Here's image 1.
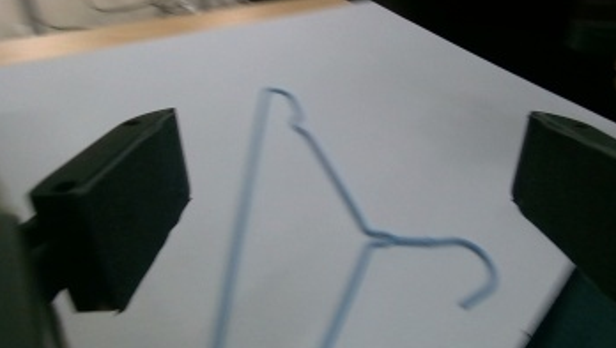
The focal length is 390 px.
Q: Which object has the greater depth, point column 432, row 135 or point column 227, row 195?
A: point column 432, row 135
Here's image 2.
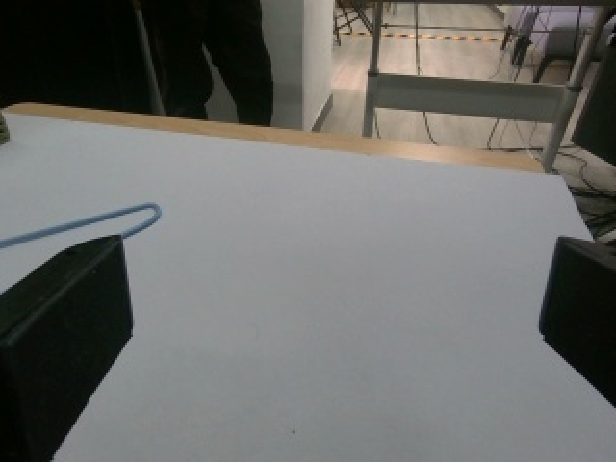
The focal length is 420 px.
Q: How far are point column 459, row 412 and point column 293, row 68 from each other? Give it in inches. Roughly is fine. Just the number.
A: 66
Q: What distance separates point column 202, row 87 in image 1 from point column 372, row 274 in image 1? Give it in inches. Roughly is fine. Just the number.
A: 11
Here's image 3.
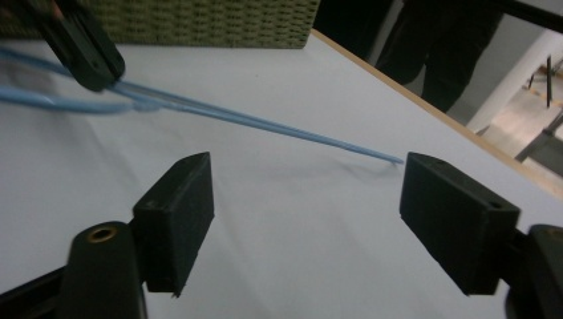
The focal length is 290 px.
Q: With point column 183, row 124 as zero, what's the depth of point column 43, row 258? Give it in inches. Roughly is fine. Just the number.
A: -4
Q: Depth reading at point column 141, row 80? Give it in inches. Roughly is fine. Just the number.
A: 11
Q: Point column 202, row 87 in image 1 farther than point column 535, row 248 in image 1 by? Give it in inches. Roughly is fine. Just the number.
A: 4
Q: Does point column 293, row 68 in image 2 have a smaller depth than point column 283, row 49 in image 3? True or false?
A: False
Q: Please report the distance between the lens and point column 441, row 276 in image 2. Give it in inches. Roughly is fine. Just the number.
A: 12
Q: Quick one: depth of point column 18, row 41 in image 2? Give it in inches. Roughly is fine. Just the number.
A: 51
